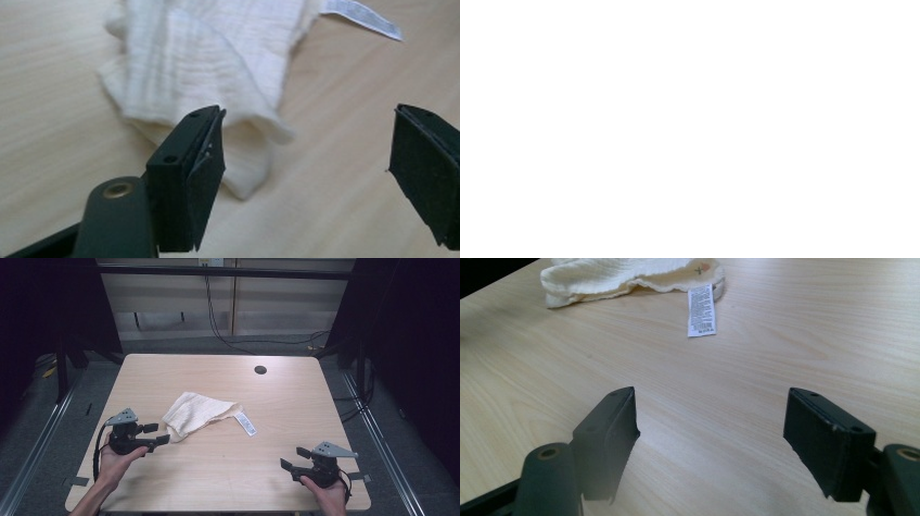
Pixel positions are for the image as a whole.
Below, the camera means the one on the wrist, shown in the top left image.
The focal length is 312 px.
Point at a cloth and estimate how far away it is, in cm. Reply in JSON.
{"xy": [202, 43], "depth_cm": 19.8}
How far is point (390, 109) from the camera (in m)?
0.26
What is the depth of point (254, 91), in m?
0.17
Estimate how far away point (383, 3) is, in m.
0.38
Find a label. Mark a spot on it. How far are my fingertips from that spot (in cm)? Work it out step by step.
Where the fingertips would meet: pixel (304, 128), depth ≈ 11.4 cm
Label: pixel (361, 13), depth ≈ 33.6 cm
Forward = object depth − fingertip depth = 33.6 − 11.4 = 22.2 cm
Right of the fingertips ≈ 8.1 cm
Down from the fingertips ≈ -10.9 cm
Straight-line distance = √(forward² + right² + down²) = √(22.2² + 8.1² + (-10.9)²) = 26.0 cm
